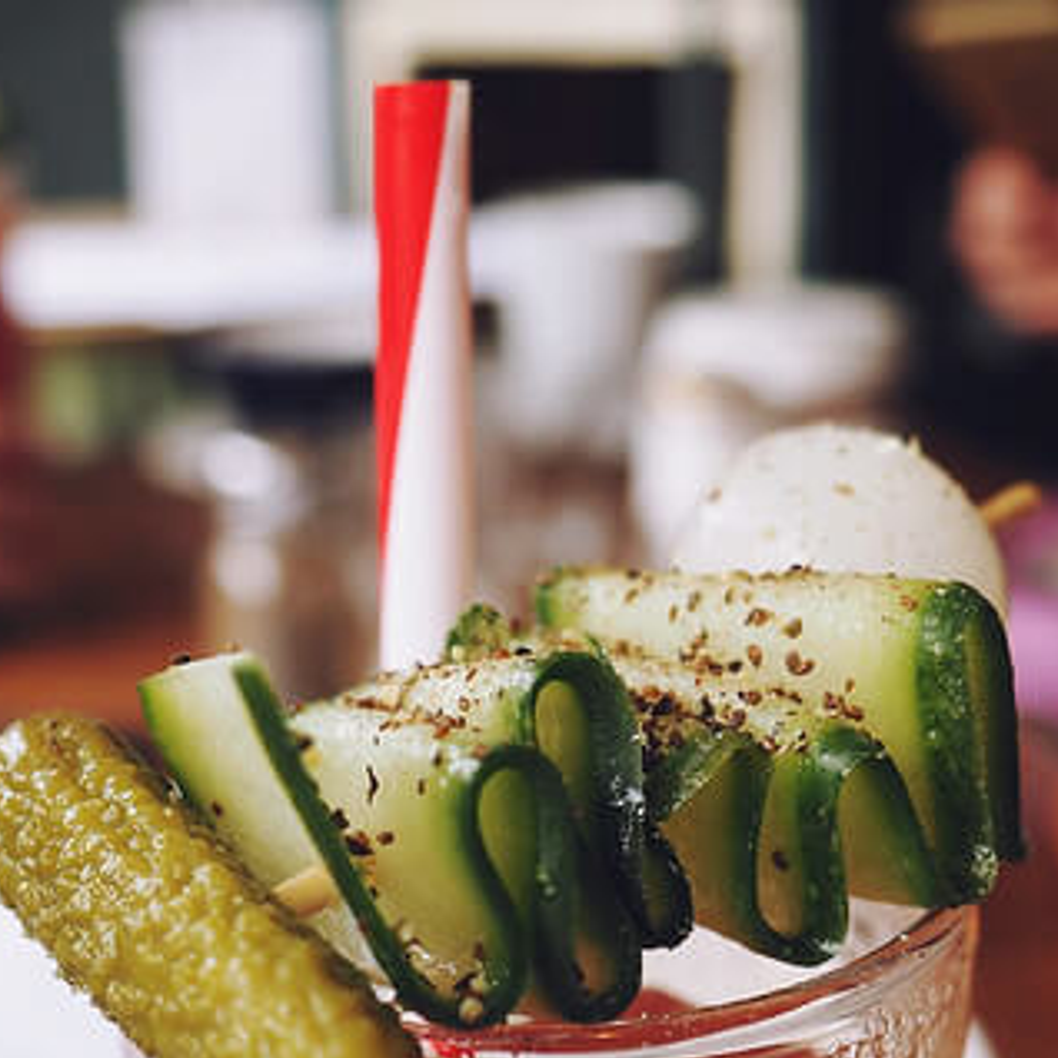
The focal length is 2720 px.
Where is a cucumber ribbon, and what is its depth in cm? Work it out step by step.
Position in the image: (600, 796)
Edges: (201, 810), (1013, 783)
Apparent span = sqrt((1013 - 201)**2 + (810 - 783)**2) = 812 px
Actual span ~ 6.7 cm
Distance = focal length * actual span / apparent span = 2720 * 6.7 / 812 = 22.4 cm
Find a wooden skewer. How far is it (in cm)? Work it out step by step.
Position in the image: (321, 886)
Edges: (281, 899), (1033, 487)
Apparent span = sqrt((1033 - 281)**2 + (899 - 487)**2) = 857 px
Actual span ~ 6.9 cm
Distance = focal length * actual span / apparent span = 2720 * 6.9 / 857 = 21.9 cm
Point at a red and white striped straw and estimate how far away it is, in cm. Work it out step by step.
Position in the image: (424, 367)
Edges: (417, 660), (424, 81)
Apparent span = sqrt((424 - 417)**2 + (660 - 81)**2) = 579 px
Actual span ~ 5.4 cm
Distance = focal length * actual span / apparent span = 2720 * 5.4 / 579 = 25.4 cm
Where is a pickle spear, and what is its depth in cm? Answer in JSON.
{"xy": [191, 949], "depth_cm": 21.6}
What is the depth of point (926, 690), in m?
0.229
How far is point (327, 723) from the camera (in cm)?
22.9
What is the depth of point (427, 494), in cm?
25.7
